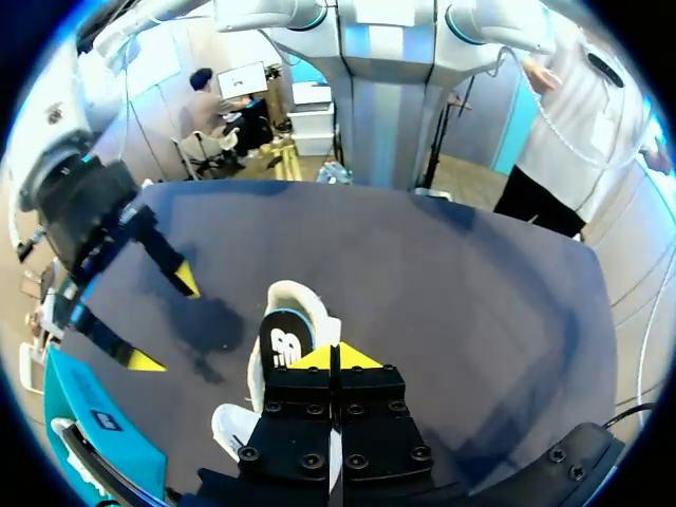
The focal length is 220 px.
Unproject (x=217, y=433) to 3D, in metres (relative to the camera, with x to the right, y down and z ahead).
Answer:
(-0.078, 0.115, 0.097)

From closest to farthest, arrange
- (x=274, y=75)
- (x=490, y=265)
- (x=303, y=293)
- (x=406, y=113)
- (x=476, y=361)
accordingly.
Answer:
(x=303, y=293)
(x=476, y=361)
(x=490, y=265)
(x=406, y=113)
(x=274, y=75)

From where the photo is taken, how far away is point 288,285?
0.221 m

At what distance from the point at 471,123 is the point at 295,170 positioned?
1.793 metres

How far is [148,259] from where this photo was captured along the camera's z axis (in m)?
0.407

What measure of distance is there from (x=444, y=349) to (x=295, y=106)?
2.272 metres

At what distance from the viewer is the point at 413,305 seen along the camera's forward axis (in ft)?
1.056

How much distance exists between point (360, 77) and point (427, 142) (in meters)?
0.343

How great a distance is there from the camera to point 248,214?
1.505ft

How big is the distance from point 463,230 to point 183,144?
2027mm

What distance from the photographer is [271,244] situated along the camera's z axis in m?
0.406

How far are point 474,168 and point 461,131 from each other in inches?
16.61

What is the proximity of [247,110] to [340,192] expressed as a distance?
2.112 metres

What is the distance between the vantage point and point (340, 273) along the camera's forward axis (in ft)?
1.189

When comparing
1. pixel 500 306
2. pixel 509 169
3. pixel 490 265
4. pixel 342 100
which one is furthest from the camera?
pixel 509 169

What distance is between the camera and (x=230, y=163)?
2049 millimetres

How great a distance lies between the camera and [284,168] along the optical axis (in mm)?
1946

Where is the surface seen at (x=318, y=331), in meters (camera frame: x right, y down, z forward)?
(-0.018, 0.074, 0.221)

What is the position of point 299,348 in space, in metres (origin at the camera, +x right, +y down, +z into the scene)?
(-0.037, 0.091, 0.213)

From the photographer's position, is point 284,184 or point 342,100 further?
point 342,100

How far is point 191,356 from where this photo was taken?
0.283m

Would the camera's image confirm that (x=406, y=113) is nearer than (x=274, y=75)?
Yes

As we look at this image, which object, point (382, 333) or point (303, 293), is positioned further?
point (382, 333)
